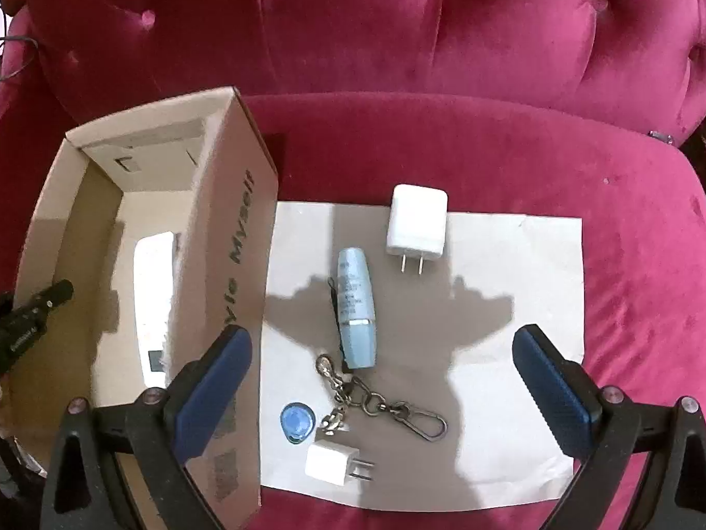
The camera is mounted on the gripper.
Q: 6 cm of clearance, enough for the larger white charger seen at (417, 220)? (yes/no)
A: yes
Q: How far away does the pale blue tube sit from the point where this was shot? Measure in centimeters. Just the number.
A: 21.7
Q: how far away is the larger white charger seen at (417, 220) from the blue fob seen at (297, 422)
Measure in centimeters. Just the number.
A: 17.9
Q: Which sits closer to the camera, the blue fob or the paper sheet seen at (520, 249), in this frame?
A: blue fob
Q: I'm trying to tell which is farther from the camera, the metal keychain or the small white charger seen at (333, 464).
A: metal keychain
